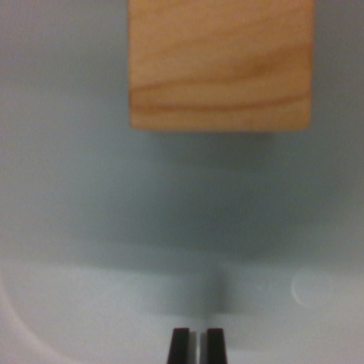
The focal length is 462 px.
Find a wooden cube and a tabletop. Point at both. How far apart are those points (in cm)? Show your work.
Wooden cube: pixel (218, 63), depth ≈ 10.8 cm
Tabletop: pixel (67, 197), depth ≈ 15.2 cm
Gap in the image plane ≈ 5.8 cm
Depth gap = 15.2 - 10.8 = 4.4 cm
Straight-line distance = √(gap in the image plane² + depth gap²) = √(5.8² + 4.4²) = 7.3 cm
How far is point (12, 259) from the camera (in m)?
0.15
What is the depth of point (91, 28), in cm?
14.5
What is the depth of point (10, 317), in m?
0.16
